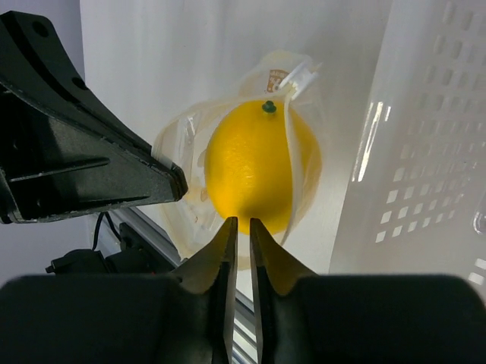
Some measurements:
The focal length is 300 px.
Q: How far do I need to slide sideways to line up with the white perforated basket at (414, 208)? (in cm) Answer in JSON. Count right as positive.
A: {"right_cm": 8.7}
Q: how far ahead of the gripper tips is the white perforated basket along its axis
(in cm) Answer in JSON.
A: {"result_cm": 0.5}
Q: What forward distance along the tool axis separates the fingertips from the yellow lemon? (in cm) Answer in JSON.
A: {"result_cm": 1.7}
